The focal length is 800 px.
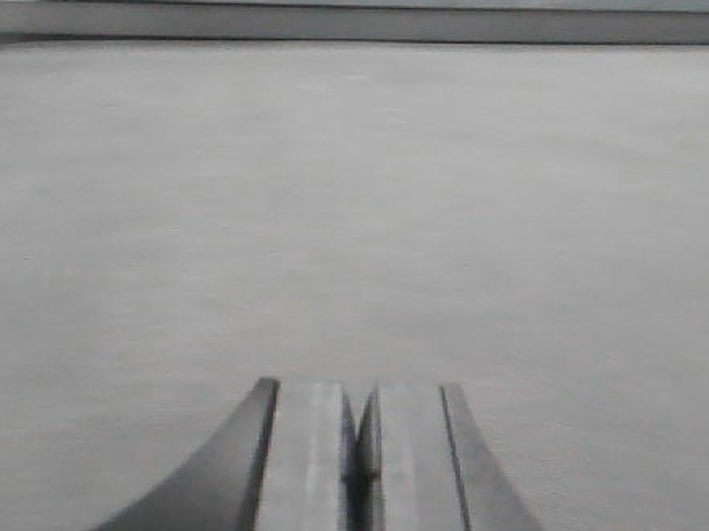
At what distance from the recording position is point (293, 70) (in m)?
0.810

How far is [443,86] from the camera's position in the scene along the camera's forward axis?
0.788m

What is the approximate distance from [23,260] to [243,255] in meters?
0.118

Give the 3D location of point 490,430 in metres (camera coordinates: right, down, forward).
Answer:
(0.055, 0.067, 0.323)

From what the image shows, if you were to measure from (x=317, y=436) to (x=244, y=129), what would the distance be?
0.580 m

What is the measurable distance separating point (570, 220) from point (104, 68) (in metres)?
0.524

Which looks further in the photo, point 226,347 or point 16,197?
point 16,197

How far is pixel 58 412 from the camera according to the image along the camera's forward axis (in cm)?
32.0

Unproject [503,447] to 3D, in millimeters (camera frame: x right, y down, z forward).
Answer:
(58, 72, 314)

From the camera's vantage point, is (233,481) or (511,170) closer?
(233,481)

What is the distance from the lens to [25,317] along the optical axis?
379mm

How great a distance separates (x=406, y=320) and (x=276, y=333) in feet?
0.208

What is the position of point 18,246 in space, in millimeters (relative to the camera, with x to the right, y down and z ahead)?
(-189, -11, 447)

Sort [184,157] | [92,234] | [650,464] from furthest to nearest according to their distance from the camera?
[184,157] > [92,234] > [650,464]

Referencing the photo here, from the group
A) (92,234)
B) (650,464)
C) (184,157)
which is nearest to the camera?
(650,464)

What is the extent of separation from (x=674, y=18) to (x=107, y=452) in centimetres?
85.5

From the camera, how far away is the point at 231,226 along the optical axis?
0.486 m

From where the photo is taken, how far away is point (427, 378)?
349 millimetres

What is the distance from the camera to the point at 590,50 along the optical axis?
3.027ft

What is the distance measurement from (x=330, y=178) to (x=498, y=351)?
24.3cm

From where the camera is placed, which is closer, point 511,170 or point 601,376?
point 601,376

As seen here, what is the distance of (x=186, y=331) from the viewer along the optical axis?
1.228 feet

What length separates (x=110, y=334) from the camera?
370 millimetres
